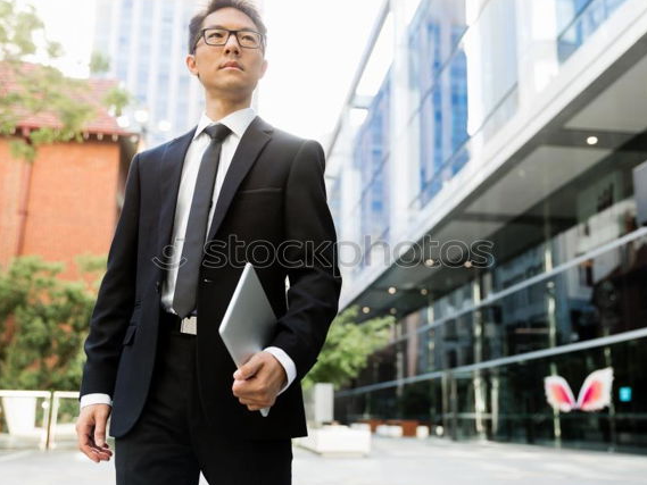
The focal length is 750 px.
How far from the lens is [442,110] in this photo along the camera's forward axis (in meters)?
13.3

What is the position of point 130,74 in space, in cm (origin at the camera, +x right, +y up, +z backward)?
(-285, 248, -1114)

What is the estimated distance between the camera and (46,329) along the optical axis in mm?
12988

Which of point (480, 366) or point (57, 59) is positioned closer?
point (57, 59)

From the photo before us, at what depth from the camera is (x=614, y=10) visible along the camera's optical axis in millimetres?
9760

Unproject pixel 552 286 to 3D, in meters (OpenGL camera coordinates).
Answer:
(5.02, -0.97, -16.49)

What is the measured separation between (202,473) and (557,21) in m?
10.6

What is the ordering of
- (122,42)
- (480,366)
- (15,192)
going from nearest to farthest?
1. (122,42)
2. (15,192)
3. (480,366)

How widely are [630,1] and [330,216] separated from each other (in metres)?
8.92

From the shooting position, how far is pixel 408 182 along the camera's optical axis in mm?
15909

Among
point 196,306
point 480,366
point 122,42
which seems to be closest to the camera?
point 196,306

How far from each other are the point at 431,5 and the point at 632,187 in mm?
5204

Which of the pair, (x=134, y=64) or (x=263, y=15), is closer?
(x=263, y=15)

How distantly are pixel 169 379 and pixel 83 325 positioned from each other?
40.1ft

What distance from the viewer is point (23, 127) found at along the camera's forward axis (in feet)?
44.9

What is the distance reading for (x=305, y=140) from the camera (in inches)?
75.9

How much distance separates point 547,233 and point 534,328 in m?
2.18

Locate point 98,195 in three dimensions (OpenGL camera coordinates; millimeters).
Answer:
(-4470, 925, -14945)

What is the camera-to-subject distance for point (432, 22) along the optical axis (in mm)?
12544

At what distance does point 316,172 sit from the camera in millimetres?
1861

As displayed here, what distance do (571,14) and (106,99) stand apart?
23.0ft

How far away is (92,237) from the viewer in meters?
14.9

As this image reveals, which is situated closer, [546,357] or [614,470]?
[614,470]
